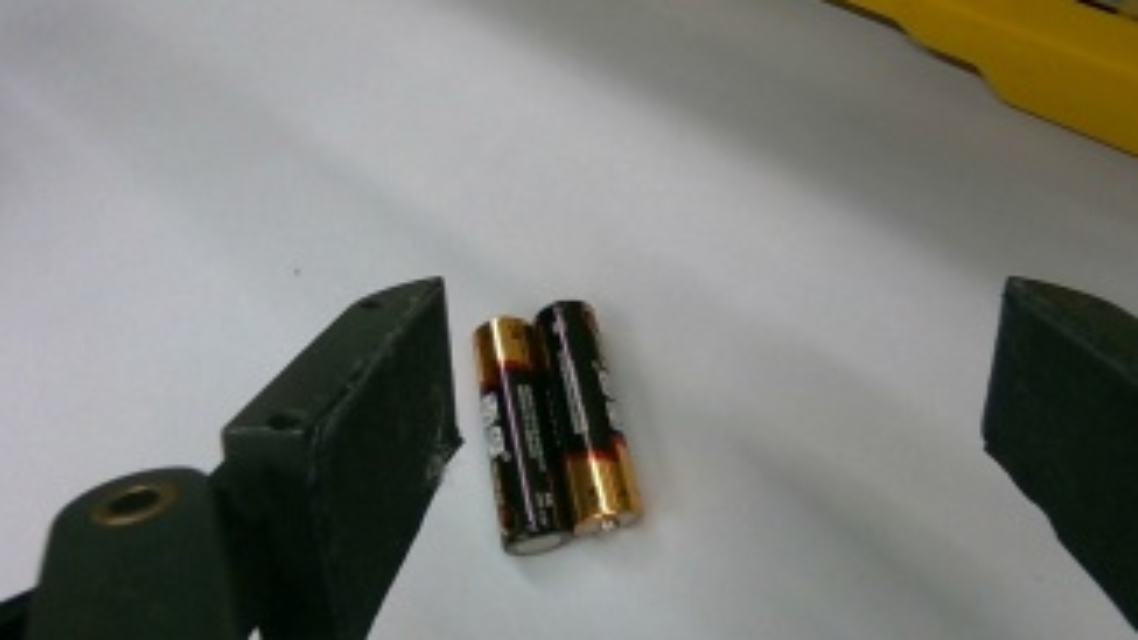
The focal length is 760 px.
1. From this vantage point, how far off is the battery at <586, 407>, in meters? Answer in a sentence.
Measured from the camera, the battery at <586, 407> is 0.156 meters away.
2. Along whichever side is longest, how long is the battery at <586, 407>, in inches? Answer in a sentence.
The estimated length of the battery at <586, 407> is 1.9 inches.
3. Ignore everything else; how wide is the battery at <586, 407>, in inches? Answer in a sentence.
The battery at <586, 407> is approximately 0.5 inches in width.
